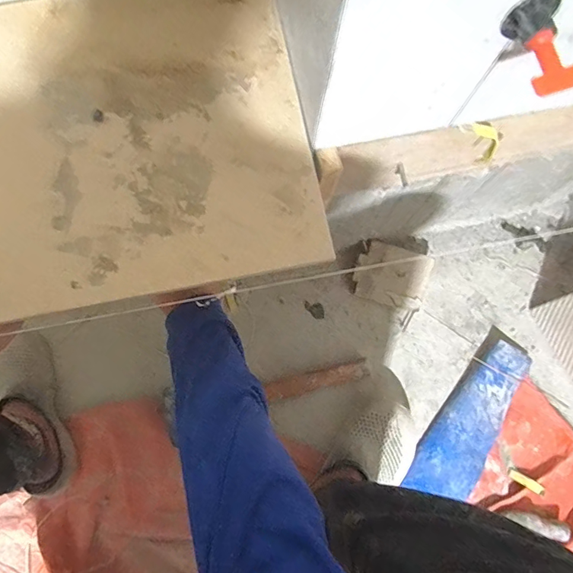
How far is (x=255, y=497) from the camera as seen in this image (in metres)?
0.29

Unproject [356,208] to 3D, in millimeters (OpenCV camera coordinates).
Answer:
(95, -107, 592)

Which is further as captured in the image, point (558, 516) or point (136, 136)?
point (558, 516)

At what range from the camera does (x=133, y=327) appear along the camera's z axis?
714mm

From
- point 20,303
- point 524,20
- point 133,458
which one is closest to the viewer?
point 524,20

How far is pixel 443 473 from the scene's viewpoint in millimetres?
653

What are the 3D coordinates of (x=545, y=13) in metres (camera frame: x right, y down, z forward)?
(0.155, -0.164, 0.270)

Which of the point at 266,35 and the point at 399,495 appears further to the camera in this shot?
the point at 399,495

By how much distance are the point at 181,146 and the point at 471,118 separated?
254 mm

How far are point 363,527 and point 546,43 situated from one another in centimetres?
42.8

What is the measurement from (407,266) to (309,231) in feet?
1.28

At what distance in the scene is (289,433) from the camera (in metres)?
0.68

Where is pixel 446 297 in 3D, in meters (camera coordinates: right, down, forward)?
(0.273, 0.019, 0.750)

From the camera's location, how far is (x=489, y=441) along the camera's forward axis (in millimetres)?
674

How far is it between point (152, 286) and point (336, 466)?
405mm

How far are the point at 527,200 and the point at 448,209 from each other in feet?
0.49

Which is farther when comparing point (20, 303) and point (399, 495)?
point (399, 495)

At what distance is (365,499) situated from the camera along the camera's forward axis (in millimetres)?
462

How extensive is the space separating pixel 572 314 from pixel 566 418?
0.17m

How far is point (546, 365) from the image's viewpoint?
2.352 ft

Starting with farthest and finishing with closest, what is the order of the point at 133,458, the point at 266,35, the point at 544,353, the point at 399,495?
the point at 544,353, the point at 133,458, the point at 399,495, the point at 266,35

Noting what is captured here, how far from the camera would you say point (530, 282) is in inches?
29.90

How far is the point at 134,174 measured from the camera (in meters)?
0.36
